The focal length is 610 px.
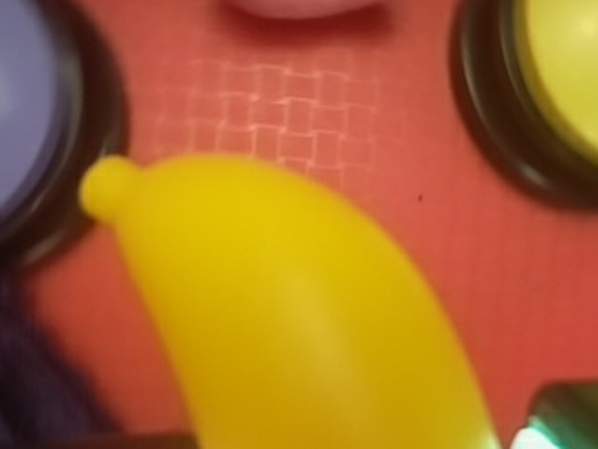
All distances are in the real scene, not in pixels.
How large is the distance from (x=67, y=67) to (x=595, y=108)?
0.122 meters

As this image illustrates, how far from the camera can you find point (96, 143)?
0.498 ft

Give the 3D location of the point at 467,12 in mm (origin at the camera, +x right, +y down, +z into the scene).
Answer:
(44, -56, 159)

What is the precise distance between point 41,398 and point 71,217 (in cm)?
4.4

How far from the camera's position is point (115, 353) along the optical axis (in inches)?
6.53

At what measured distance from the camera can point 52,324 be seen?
0.542ft

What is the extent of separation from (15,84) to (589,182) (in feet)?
0.457

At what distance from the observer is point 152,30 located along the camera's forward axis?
17.0cm

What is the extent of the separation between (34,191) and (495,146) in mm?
116

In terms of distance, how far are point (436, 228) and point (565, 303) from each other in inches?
1.80

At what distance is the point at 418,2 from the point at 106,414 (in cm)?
14.1

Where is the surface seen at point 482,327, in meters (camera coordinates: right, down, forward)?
(0.053, 0.030, 0.171)

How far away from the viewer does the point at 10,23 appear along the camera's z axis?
0.133 m

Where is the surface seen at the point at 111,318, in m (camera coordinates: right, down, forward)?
(-0.050, 0.025, 0.166)

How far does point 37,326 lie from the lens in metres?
0.161

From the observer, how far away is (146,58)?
6.67 inches

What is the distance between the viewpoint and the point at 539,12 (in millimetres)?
139

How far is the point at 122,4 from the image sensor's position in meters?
0.170
